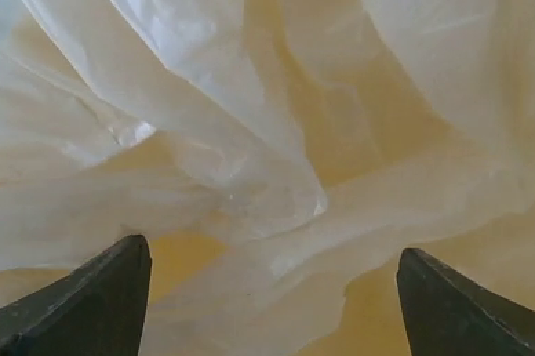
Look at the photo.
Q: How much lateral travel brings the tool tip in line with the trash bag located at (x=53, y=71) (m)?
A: It's 0.043 m left.
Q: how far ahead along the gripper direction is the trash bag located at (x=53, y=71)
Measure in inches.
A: 0.3 in along the approach axis.
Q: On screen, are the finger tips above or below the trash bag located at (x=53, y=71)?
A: In the photo, the finger tips are below the trash bag located at (x=53, y=71).
